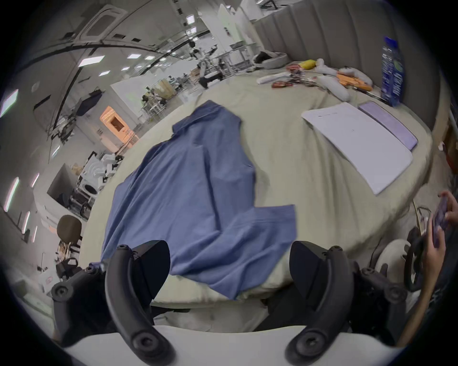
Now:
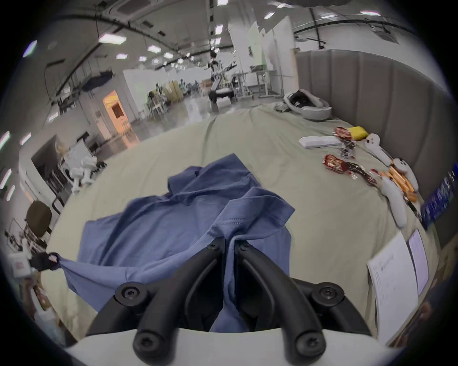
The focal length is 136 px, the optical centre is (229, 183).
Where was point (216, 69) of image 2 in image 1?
[200, 57]
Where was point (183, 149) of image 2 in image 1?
[181, 116]
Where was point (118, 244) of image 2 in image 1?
[141, 174]
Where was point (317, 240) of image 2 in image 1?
[260, 117]
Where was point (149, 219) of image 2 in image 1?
[162, 151]
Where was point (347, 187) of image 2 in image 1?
[289, 92]
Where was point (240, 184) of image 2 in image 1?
[213, 111]
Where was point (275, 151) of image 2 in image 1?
[239, 93]
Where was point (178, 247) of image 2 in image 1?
[179, 151]
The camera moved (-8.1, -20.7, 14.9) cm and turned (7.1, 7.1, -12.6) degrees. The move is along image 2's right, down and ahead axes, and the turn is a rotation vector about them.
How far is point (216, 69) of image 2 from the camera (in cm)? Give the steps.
Same point in image 1: (200, 57)
Lens distortion: too large to triangulate
Depth ≈ 277.1 cm
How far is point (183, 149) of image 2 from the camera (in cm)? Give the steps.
Same point in image 1: (181, 116)
Lens distortion: too large to triangulate
Depth ≈ 52.6 cm
